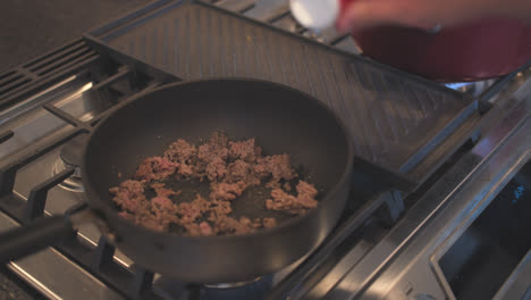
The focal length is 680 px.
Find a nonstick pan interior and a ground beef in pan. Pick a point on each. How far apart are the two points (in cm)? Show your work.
Nonstick pan interior: pixel (239, 123), depth ≈ 73.1 cm
Ground beef in pan: pixel (222, 186), depth ≈ 67.0 cm
Gap across the image ≈ 6.7 cm
Depth gap = 73.1 − 67.0 = 6.1 cm
Straight-line distance = √(gap across the image² + depth gap²) = √(6.7² + 6.1²) = 9.1 cm
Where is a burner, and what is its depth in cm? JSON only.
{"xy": [70, 161], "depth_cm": 73.1}
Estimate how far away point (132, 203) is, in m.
0.64
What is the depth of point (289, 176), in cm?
68.3
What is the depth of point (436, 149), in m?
0.71
